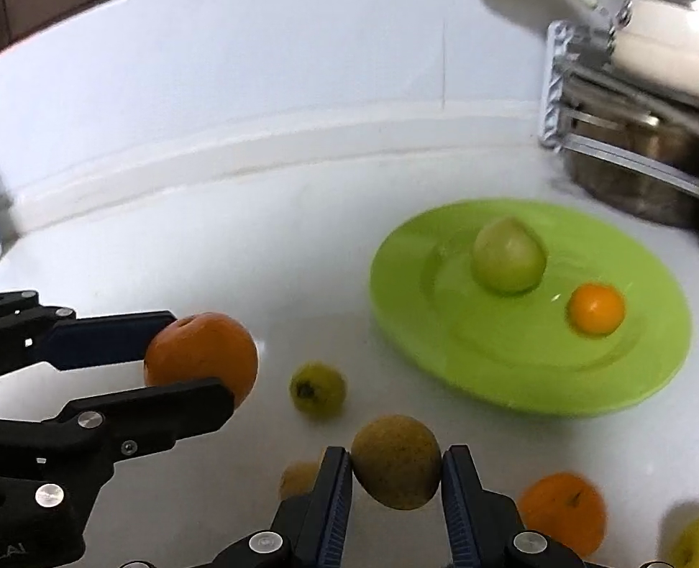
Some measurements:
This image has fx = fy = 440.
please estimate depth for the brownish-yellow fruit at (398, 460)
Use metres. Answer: 0.109m
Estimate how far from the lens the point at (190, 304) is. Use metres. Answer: 0.317m
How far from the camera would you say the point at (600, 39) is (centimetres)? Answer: 40.1cm
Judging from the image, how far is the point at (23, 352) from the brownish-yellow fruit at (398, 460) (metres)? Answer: 0.137m
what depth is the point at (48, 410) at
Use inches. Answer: 9.7in
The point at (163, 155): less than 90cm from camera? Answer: Yes
